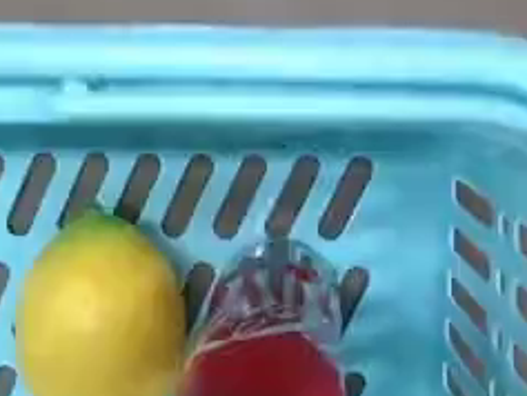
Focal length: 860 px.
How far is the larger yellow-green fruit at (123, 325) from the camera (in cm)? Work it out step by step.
Real span ≈ 6.2 cm
Edges: (16, 325), (183, 325)
Apparent span = 183 - 16 = 167 px
Depth = focal length · real span / apparent span = 860 · 6.2 / 167 = 31.9 cm
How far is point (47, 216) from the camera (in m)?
0.362
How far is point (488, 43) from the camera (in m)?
0.173
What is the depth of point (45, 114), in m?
0.187
